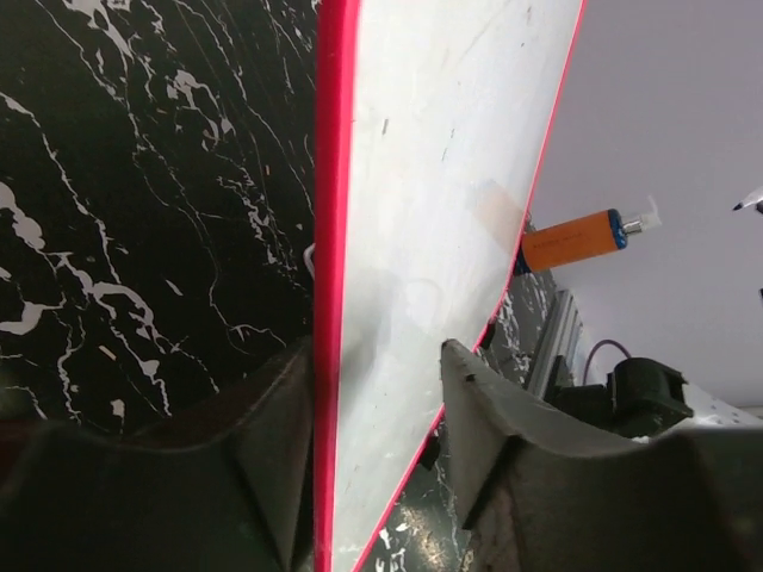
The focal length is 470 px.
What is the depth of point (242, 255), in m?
0.258
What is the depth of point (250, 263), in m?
0.262
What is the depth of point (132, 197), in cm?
21.3
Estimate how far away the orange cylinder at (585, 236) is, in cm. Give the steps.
Actual size ~ 5.5 cm
Opposite edges: (580, 217), (591, 257)
Size in the image = sqrt((591 - 580)**2 + (257 - 217)**2) = 41 px
Distance from the camera = focal length * actual size / size in the image = 470 * 5.5 / 41 = 63.0 cm
